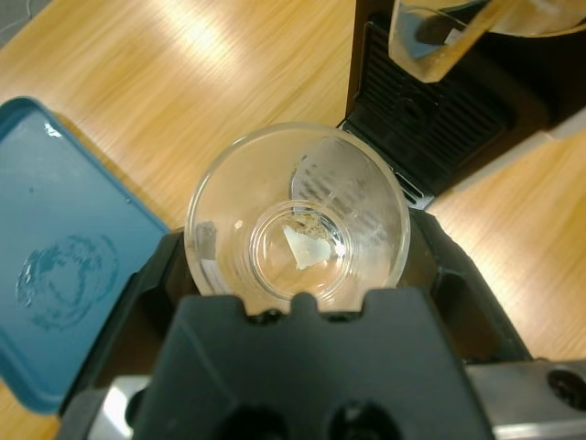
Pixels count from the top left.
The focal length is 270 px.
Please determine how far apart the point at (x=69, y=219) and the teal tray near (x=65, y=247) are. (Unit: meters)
0.023 meters
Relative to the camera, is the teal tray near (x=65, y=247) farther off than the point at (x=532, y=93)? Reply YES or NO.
YES
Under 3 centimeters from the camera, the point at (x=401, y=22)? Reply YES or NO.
NO
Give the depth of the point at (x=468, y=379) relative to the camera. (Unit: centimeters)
4.3 centimeters
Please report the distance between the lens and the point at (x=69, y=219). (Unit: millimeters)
221 millimeters
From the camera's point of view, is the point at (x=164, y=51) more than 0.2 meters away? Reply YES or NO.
YES
